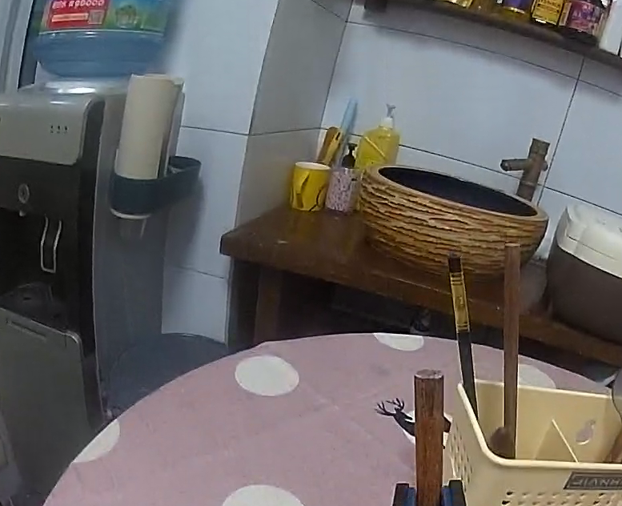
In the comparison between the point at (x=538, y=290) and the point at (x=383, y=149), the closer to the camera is the point at (x=538, y=290).
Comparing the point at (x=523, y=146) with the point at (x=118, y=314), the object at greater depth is the point at (x=523, y=146).
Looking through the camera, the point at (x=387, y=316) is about 122.5 centimetres away.
